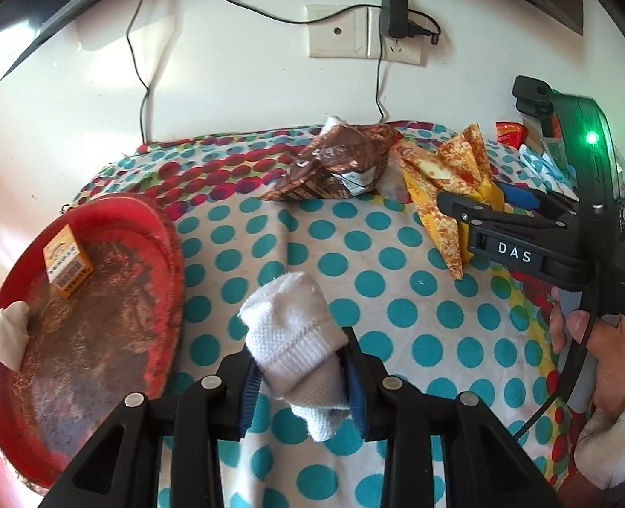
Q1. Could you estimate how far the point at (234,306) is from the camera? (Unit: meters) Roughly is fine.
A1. 0.19

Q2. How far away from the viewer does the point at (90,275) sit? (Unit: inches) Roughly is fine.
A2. 8

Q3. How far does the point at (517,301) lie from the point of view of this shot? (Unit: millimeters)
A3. 180

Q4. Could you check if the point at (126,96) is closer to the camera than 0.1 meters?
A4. Nope

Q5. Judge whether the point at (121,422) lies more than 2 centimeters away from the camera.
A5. Yep

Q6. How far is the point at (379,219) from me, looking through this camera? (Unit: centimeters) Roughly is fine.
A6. 24

